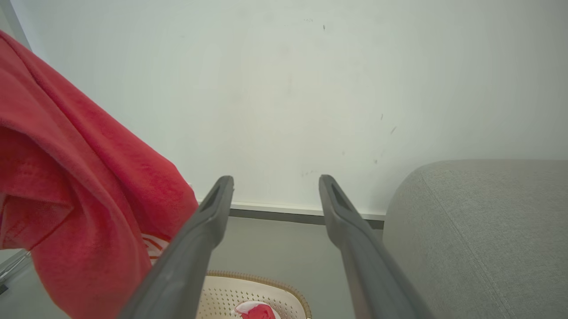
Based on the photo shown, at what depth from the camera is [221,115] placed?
2.054 feet

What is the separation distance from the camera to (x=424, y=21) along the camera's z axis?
0.420 metres

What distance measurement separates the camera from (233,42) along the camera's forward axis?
0.523 meters

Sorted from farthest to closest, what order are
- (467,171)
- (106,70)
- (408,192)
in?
(106,70) > (408,192) > (467,171)

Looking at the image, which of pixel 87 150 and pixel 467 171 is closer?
pixel 87 150

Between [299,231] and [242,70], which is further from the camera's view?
[299,231]

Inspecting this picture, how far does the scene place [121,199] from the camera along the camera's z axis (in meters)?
0.158

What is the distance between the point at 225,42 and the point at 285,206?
0.506 metres

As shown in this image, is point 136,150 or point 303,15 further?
point 303,15

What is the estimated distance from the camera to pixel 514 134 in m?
0.476

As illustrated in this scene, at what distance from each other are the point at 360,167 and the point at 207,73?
19.32 inches

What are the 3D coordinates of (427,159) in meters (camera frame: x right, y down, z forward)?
(0.371, -0.045, 0.550)

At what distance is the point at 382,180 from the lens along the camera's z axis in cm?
60.8

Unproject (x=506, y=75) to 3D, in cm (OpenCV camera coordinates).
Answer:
(46.9, -21.3, 42.7)

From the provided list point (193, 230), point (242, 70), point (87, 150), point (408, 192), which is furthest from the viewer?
point (242, 70)

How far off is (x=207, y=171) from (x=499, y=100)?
0.808 metres

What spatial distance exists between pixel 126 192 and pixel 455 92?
62.1 centimetres

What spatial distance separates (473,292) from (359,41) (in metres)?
0.489

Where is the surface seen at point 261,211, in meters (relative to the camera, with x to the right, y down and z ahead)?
(-0.080, 0.122, 0.758)

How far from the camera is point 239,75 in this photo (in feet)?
1.829

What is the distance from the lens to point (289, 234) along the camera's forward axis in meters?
0.723

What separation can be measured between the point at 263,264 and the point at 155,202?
1.706 ft

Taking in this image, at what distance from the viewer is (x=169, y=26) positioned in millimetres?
535
